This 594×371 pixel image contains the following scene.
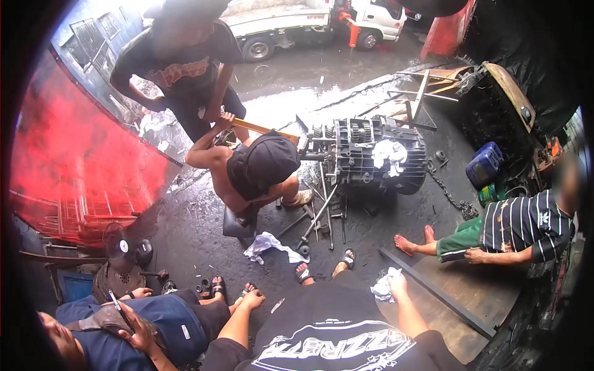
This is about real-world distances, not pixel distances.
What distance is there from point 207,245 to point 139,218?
91.2 centimetres

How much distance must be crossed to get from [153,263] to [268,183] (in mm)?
1629

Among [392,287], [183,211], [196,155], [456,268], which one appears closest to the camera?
[392,287]

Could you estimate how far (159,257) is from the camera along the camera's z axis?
1394 millimetres

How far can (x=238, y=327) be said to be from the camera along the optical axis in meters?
0.400

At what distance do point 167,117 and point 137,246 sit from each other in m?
2.866

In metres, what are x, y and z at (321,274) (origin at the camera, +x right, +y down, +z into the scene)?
(0.168, 0.671, 1.396)

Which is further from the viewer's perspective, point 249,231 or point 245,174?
point 249,231

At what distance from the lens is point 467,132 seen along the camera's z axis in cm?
161.3

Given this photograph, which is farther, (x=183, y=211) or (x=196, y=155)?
(x=183, y=211)

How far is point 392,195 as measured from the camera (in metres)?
1.548

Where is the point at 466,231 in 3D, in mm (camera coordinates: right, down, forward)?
(1041, 261, 823)

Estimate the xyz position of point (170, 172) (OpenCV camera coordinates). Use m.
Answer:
(-1.407, -0.195, 1.702)

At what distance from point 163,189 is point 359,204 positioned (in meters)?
2.125

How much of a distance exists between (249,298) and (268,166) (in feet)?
1.611

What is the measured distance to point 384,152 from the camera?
1.166 meters

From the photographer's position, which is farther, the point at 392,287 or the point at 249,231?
the point at 249,231

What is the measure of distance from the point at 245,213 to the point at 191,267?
0.804 m

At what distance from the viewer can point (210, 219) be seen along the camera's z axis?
150.3 centimetres

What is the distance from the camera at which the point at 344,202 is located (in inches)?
60.11

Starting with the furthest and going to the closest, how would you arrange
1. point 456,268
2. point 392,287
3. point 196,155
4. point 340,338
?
point 456,268
point 196,155
point 392,287
point 340,338

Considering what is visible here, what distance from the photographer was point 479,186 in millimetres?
1497

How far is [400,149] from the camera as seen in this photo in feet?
3.796
